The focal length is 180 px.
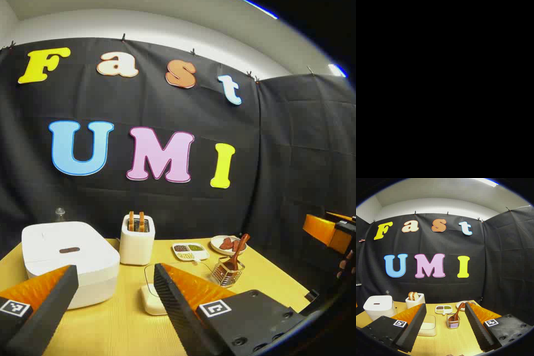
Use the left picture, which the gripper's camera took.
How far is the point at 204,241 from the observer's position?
90.4cm

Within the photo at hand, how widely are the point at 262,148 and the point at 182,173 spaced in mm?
675

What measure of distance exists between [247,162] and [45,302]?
1.24 metres

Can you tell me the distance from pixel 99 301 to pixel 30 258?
0.705 feet

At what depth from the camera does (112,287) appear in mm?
337

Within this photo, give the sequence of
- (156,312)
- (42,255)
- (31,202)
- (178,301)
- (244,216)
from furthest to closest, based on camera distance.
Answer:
(244,216), (31,202), (156,312), (42,255), (178,301)

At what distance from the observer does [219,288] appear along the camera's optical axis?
9.9cm

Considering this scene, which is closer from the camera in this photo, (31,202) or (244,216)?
(31,202)

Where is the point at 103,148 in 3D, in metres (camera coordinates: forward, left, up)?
(0.786, 0.353, 0.170)

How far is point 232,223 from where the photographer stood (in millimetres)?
1131

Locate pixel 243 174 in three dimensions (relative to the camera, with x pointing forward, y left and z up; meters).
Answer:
(1.128, -0.442, 0.034)

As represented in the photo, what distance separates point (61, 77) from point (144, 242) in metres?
1.04

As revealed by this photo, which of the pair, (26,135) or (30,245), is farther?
(26,135)

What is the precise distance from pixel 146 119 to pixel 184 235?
745 millimetres

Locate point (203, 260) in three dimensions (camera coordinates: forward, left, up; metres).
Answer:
(0.690, -0.138, -0.391)

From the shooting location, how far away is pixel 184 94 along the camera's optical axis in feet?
3.17

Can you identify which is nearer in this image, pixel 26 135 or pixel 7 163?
pixel 7 163

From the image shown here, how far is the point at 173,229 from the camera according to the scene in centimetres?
93.4

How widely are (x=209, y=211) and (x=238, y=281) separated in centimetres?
51.3

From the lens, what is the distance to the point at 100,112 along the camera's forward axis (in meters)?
0.78

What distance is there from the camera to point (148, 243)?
0.59 metres

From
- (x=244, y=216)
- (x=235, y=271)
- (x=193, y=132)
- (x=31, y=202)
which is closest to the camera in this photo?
(x=235, y=271)

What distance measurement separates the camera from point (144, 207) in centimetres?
87.6
